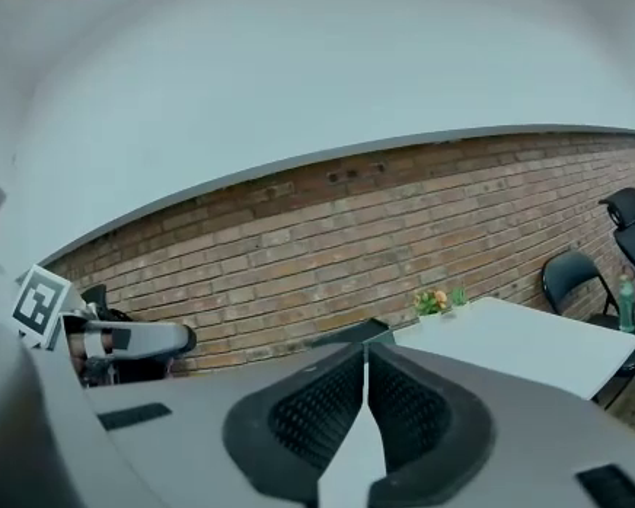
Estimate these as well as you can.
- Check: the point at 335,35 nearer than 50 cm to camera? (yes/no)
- no
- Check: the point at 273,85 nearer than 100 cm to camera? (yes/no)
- yes
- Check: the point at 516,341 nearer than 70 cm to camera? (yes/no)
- yes
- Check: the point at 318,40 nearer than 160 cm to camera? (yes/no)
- yes
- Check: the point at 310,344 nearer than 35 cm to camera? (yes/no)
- no
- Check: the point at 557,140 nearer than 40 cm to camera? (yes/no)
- no
